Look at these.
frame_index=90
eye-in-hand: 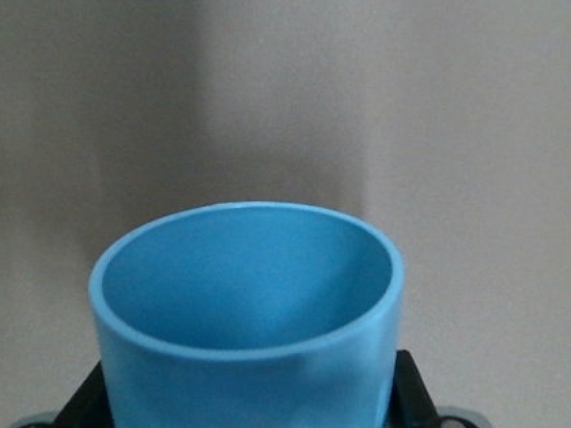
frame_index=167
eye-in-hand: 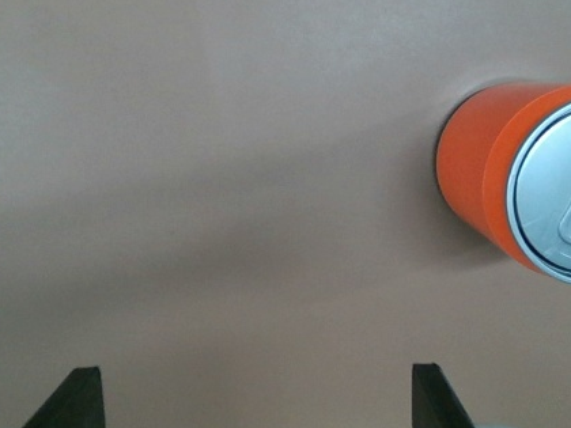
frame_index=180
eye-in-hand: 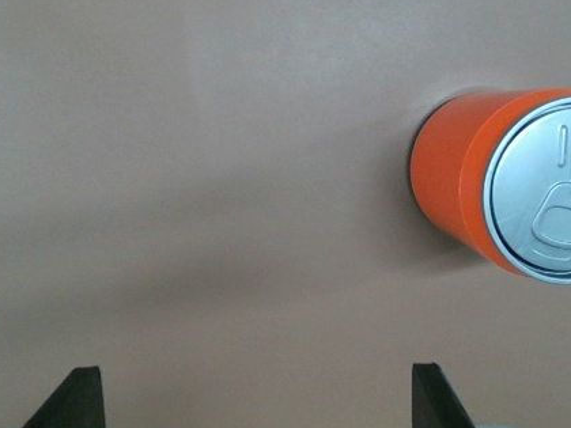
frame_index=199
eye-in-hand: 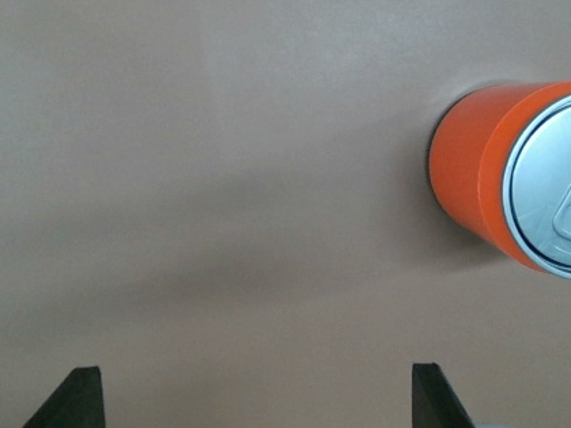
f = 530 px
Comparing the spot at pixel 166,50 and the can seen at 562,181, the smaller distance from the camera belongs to the can seen at 562,181.
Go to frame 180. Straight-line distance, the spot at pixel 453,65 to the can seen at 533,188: 236 mm.
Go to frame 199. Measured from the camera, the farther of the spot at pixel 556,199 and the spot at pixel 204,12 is the spot at pixel 204,12.
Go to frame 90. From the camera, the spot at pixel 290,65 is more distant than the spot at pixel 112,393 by 53 mm.
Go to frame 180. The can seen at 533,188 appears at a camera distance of 445 mm.
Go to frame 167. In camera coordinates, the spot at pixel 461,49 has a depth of 599 mm.
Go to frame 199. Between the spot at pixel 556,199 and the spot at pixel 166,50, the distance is 444 mm.
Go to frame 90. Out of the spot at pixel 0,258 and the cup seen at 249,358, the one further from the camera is the spot at pixel 0,258.
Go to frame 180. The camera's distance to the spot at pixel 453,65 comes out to 621 mm.
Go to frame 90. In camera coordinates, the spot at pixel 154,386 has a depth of 113 mm.
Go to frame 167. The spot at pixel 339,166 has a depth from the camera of 640 mm.
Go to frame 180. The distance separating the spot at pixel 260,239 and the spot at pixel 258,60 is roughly 218 mm.
